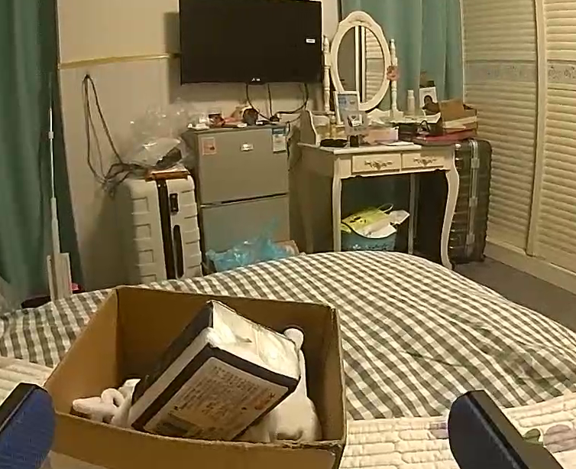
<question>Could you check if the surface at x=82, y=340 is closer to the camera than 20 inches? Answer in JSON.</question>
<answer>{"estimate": true}</answer>
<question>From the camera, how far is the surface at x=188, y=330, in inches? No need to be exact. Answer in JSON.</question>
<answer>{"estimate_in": 13}</answer>
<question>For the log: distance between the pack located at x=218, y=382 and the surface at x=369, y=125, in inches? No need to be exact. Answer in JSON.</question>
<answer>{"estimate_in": 83}</answer>
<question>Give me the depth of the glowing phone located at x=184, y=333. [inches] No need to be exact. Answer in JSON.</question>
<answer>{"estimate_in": null}</answer>
